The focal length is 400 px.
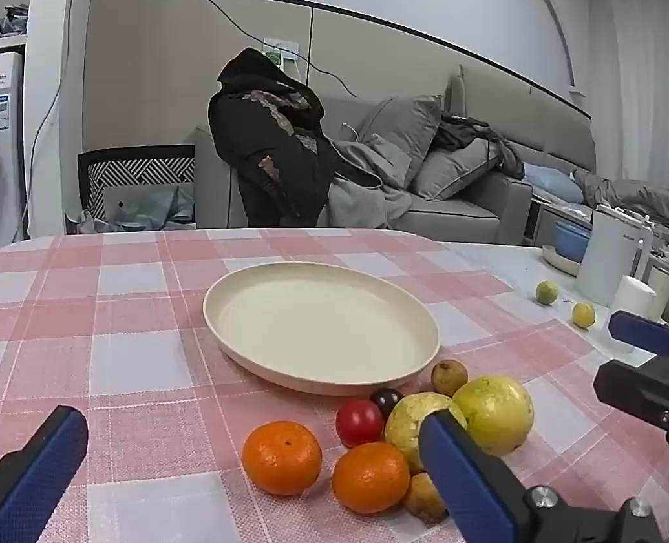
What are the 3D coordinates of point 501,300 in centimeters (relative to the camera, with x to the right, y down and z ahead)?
(22.0, 3.4, 48.6)

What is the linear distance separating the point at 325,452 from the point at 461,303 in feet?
0.963

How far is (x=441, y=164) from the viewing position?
162.1cm

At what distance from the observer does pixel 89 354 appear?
25.1 centimetres

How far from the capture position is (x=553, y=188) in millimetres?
1994

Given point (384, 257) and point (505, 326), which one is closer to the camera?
point (505, 326)

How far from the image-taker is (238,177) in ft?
3.403

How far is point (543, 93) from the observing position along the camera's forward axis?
249.7cm

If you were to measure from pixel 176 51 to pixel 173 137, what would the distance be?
406mm

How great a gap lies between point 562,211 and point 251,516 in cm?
140.7

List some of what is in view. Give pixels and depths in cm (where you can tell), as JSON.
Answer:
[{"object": "dark jacket", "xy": [273, 149], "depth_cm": 100.7}, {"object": "cream plate", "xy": [321, 285], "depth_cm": 40.8}, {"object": "white kettle", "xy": [612, 262]}, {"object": "sofa", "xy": [446, 222], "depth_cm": 146.2}]

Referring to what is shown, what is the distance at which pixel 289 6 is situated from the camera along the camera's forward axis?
160.2 cm

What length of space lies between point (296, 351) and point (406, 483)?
0.506 ft

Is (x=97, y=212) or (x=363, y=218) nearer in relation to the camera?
(x=363, y=218)

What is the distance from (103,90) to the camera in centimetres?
139.1

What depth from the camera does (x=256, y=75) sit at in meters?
1.133

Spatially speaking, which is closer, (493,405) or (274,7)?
(493,405)

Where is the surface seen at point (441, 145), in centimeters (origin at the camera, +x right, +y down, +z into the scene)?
(48.6, -54.6, 164.2)
